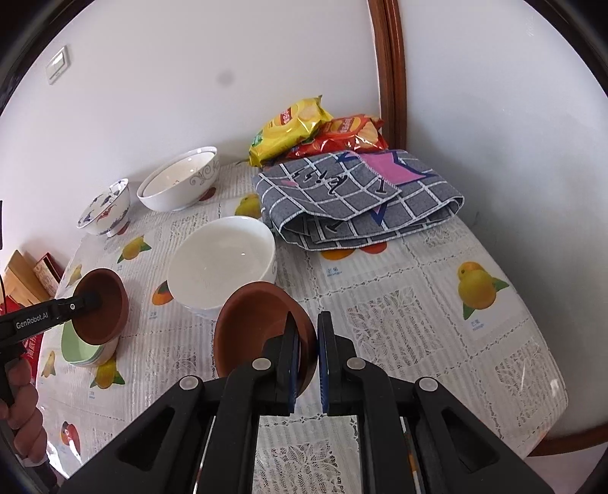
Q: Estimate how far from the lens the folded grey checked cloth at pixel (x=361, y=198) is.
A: Around 11.8 inches.
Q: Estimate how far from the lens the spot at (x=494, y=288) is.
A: Around 8.3 inches.
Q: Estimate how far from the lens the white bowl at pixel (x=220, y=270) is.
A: Around 10.6 inches.
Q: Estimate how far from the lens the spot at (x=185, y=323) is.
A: Around 9.7 inches.
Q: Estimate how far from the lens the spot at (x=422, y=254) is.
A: Around 10.2 inches.
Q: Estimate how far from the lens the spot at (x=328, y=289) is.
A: Around 9.9 inches.
